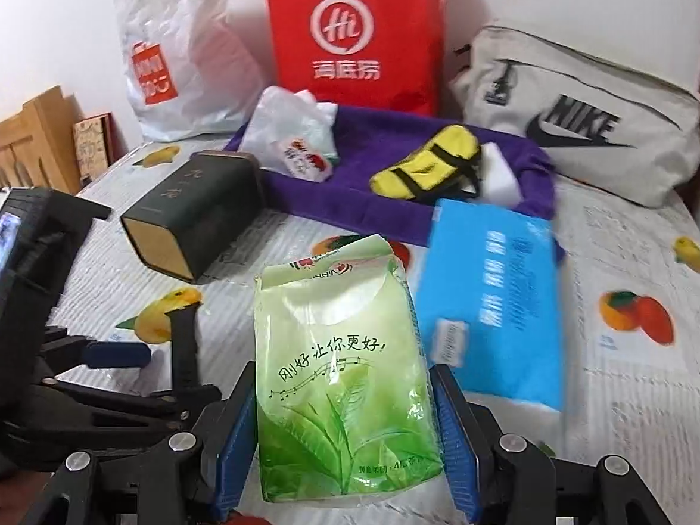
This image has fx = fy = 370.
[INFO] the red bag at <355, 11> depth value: 378 millimetres
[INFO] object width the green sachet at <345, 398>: 49 millimetres
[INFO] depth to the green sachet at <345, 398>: 97 millimetres
